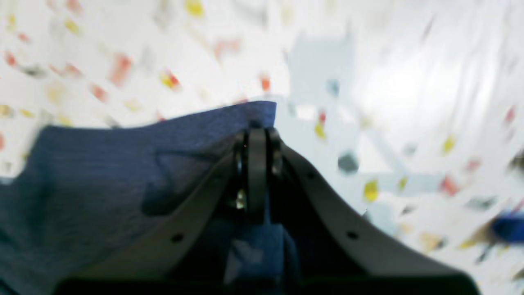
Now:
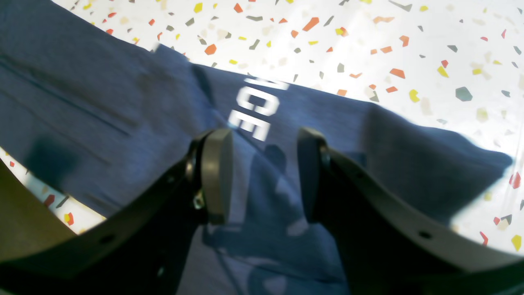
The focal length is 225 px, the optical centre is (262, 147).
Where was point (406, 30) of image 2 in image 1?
[263, 54]
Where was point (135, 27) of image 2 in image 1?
out of view
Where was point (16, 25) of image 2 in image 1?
out of view
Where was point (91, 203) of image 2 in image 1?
out of view
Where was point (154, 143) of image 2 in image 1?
out of view
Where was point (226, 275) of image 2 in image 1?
out of view
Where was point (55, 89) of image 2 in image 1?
out of view
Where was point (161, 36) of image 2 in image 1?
out of view
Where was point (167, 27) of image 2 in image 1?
out of view
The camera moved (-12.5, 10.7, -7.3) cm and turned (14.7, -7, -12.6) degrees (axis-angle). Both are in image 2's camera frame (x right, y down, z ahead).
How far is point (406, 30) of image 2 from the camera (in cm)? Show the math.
In image 1: (263, 54)
Lens distortion: small
Corrected for the turn = (263, 54) rotated by (-14.7, 7, 12.6) degrees = (303, 120)
Disparity in x = 303 - 406 = -103 px
Pixels from centre = 303 - 262 = 41 px
Depth = (focal length * move right - pixels from centre * move ahead) / disparity = (225 * (-12.5) - 41 * (-7.3)) / (-103) = (-2812.5 - (-299.3)) / (-103) = -2513.2 / (-103) = 24.4 cm
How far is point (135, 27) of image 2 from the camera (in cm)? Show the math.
In image 1: out of view, so can't triangulate
Depth ~ 27.7 cm
